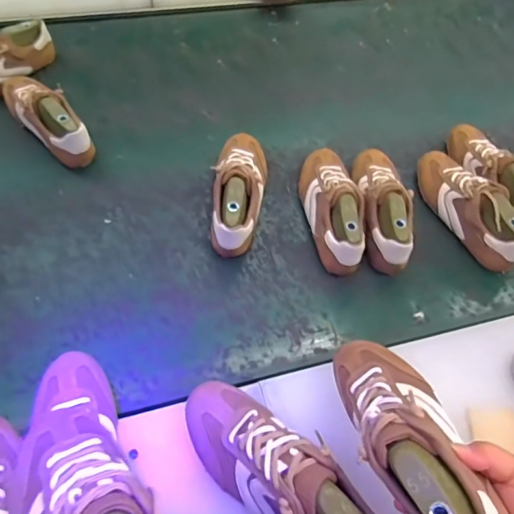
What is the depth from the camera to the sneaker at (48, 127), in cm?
77.4
